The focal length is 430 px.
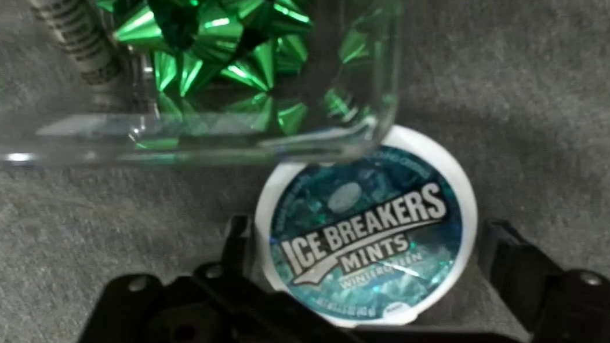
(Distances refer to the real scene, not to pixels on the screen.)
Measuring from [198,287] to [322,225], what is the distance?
5.5 cm

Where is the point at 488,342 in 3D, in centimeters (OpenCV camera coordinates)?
(4.0, 3.8, 9.4)

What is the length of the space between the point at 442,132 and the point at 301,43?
0.061 m

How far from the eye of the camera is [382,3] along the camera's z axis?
142mm

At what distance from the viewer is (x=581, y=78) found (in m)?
0.153

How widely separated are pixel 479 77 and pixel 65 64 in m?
0.147

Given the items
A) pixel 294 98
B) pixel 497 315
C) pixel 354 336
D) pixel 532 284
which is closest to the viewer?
pixel 354 336

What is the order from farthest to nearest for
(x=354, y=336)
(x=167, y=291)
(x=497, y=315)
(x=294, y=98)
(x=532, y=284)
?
(x=497, y=315) → (x=294, y=98) → (x=532, y=284) → (x=167, y=291) → (x=354, y=336)

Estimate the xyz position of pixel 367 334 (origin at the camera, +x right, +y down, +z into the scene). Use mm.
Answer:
(14, 36, 94)

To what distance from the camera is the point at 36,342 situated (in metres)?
0.185

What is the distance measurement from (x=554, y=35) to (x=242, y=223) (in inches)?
4.86

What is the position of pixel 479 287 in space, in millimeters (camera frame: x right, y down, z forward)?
(72, 48, 175)

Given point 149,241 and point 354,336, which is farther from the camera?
point 149,241

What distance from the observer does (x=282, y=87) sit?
0.492 ft

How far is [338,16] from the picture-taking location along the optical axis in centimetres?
14.5

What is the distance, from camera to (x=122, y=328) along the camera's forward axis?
8.9cm

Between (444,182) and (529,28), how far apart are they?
5.9 cm

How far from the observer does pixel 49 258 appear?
6.83 inches

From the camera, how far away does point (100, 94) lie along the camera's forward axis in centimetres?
14.4

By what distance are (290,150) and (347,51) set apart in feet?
0.245

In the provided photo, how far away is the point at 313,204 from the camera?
150 millimetres

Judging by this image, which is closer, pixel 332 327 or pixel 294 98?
pixel 332 327
